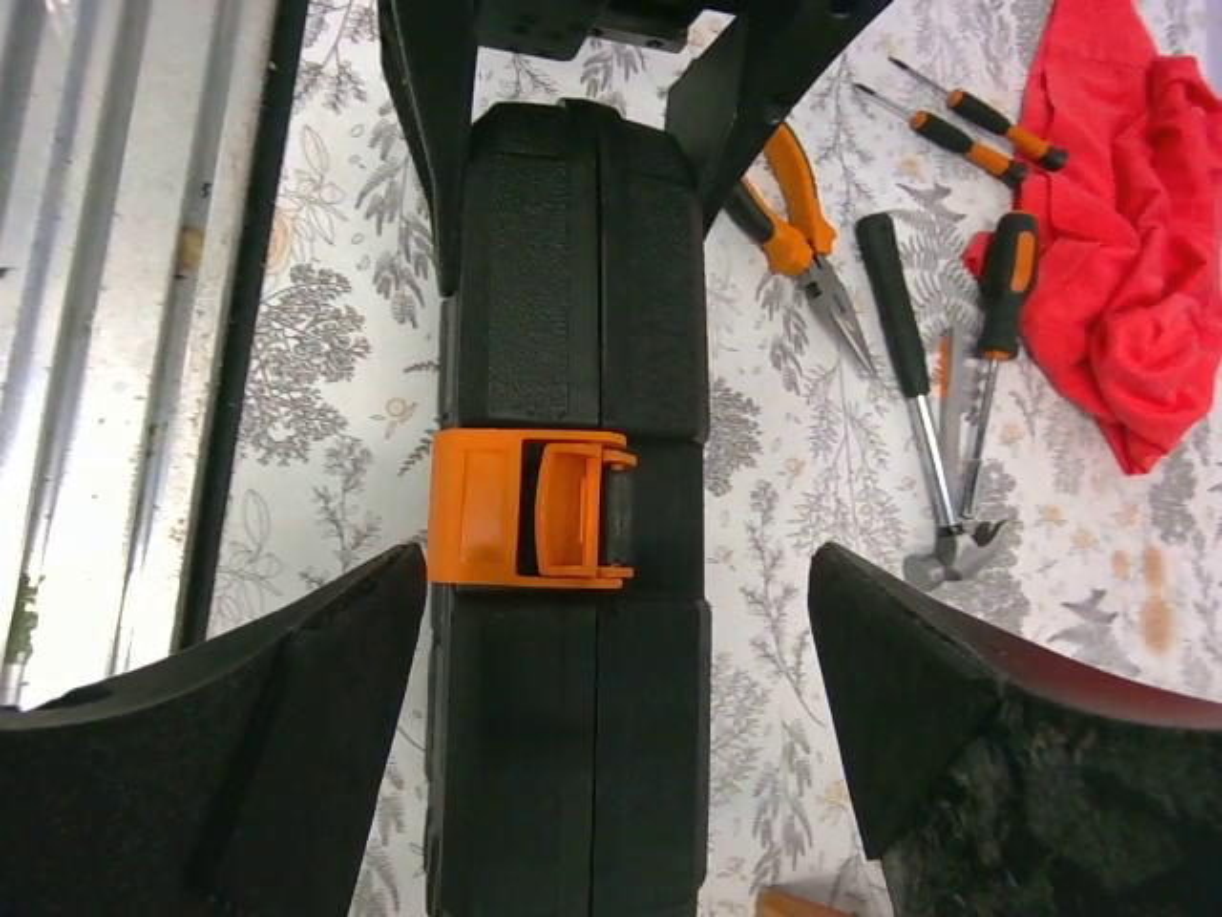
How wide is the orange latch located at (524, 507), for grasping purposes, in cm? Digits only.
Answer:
4.7
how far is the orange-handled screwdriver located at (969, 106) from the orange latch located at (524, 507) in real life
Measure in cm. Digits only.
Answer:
45.6
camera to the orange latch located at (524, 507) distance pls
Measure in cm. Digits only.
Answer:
17.8
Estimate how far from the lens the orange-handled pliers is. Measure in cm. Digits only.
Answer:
38.5
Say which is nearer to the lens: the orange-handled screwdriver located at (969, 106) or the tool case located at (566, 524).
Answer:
tool case
